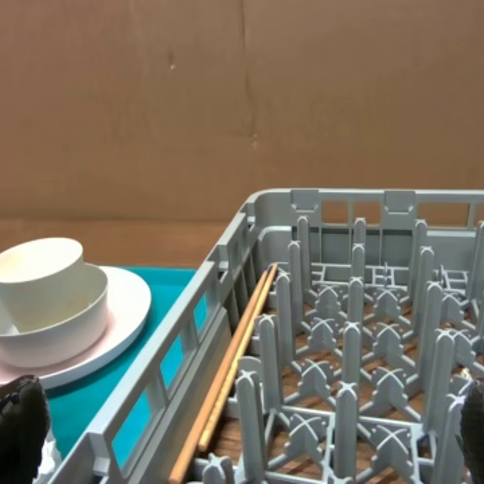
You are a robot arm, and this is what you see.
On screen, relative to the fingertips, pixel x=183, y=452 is lower.
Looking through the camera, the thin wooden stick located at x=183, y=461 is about 10.2 inches away.
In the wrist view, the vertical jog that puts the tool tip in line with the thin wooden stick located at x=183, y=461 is 6.1 inches down.
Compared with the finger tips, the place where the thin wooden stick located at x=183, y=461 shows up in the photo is lower.
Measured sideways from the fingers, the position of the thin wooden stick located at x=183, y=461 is 1.7 inches to the left.
